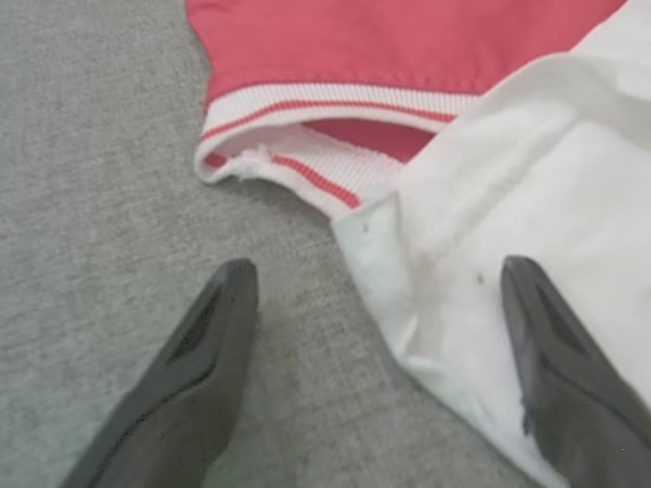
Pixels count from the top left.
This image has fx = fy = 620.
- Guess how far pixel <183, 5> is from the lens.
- 17.1 cm
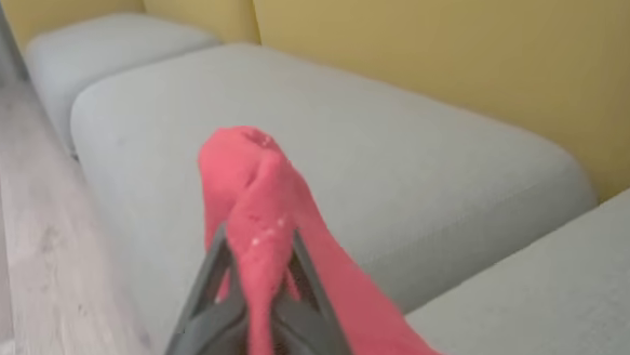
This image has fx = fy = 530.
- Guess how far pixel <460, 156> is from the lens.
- 70.6 cm
